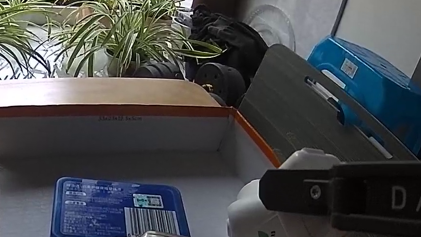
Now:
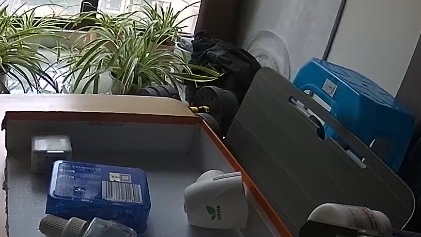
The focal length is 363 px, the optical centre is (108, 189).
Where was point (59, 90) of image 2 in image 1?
[52, 70]
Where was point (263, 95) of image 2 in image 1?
[277, 75]
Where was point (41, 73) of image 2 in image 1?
[32, 52]
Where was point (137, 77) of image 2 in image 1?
[135, 54]
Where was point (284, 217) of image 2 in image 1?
hidden
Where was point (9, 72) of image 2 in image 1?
out of view
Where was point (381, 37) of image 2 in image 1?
[394, 15]
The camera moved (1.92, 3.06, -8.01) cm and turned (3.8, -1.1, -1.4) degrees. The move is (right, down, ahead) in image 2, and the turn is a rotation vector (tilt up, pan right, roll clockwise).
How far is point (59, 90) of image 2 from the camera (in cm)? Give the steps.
In image 1: (52, 70)
Lens distortion: too large to triangulate
Depth ≈ 117.4 cm
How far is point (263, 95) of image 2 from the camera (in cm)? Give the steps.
In image 1: (277, 75)
Lens distortion: too large to triangulate
Depth ≈ 85.2 cm
